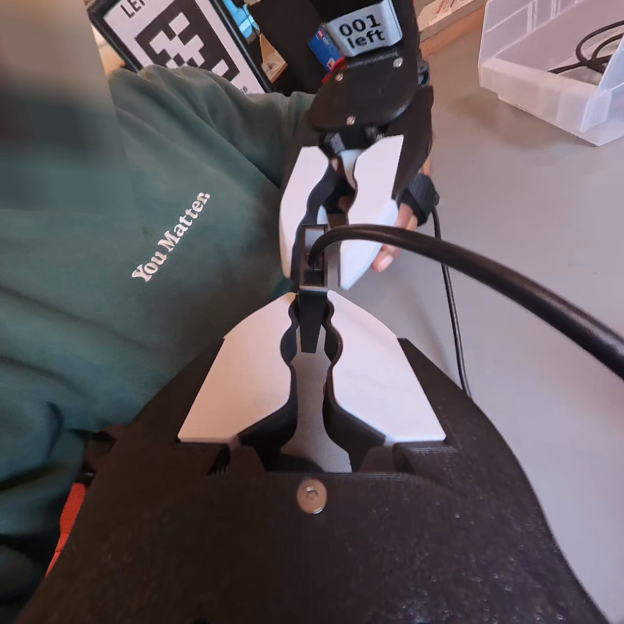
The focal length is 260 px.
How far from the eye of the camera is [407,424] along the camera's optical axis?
6.6 cm

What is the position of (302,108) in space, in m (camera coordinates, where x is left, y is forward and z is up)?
(0.014, 0.384, 0.298)

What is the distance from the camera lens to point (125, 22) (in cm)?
50.7

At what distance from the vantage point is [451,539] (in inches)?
1.74

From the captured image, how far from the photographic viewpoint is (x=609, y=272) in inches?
7.00

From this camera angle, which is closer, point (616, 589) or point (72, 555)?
point (72, 555)

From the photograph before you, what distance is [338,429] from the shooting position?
0.07 meters

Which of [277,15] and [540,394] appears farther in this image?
[277,15]

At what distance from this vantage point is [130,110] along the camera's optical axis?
1.011ft

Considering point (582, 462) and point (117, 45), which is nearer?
point (582, 462)

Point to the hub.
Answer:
(312,324)

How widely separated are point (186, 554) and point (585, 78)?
509 millimetres

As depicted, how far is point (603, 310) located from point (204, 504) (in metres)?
0.24

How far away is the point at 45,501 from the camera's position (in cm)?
26.3

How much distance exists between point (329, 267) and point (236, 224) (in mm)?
135

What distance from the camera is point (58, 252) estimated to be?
0.834 feet

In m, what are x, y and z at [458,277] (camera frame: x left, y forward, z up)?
(-0.131, 0.234, 0.031)

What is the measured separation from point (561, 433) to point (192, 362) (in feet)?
0.64
